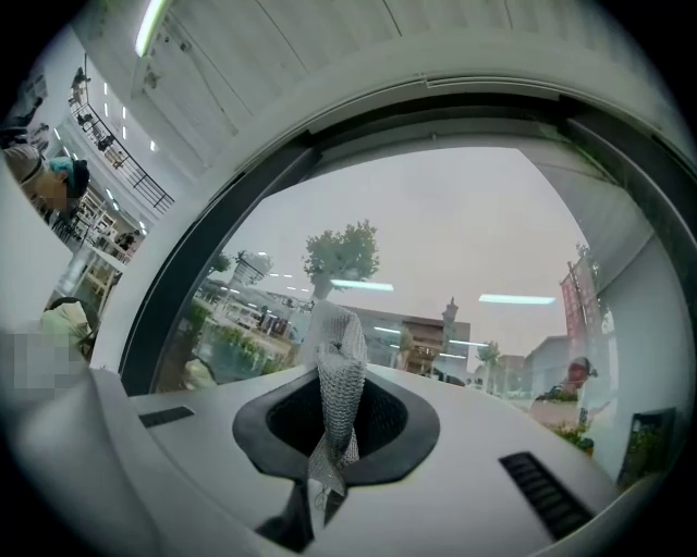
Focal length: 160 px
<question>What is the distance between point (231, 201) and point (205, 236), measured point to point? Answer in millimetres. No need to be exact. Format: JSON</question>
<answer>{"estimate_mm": 210}</answer>
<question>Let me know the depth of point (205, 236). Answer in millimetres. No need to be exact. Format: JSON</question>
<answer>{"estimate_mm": 563}</answer>
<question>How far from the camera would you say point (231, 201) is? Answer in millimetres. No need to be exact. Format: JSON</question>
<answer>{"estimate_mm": 649}</answer>
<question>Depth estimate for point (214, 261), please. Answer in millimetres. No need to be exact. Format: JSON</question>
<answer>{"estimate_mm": 603}</answer>
